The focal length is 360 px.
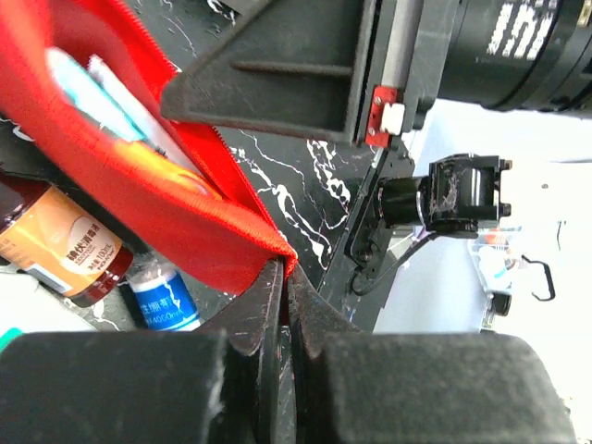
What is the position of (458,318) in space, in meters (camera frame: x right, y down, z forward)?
(0.313, 0.174, 0.668)

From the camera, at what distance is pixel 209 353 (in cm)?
3.4

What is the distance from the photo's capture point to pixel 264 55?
0.441ft

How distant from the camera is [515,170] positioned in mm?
354

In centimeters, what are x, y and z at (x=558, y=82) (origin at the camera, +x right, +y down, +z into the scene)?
(9.5, -5.0, 12.7)

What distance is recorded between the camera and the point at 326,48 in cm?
13.0

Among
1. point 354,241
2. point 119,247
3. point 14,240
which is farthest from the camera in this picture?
point 354,241

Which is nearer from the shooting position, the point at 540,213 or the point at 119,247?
the point at 119,247

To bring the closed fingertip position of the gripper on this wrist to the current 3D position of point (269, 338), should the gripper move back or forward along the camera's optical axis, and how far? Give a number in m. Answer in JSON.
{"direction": "back", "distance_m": 0.074}

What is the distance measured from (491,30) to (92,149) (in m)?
0.15

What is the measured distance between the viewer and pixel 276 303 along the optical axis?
10.0 cm

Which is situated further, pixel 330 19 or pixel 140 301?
pixel 140 301

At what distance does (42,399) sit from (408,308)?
54.8cm

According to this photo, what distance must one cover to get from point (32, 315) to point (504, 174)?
397mm

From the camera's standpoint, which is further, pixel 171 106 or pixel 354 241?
pixel 354 241

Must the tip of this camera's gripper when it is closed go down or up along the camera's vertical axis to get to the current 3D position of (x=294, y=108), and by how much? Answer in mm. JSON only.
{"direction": "up", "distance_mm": 63}

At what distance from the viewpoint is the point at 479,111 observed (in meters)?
0.64

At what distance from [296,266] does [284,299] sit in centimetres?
2.1

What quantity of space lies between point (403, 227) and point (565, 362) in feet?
2.06

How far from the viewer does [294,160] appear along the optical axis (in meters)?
0.37

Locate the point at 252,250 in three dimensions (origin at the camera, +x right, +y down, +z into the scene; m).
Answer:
(-0.014, 0.010, 0.136)

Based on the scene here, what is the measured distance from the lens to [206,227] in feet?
0.45

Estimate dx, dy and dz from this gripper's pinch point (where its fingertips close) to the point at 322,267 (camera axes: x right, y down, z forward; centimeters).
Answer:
(3.8, 2.8, 24.7)

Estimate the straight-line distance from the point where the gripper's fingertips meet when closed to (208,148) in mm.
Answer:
64

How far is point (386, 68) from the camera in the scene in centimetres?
11.7

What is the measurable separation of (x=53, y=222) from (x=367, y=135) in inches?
6.31

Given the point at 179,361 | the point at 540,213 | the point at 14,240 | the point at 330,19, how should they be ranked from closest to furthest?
the point at 179,361, the point at 330,19, the point at 14,240, the point at 540,213
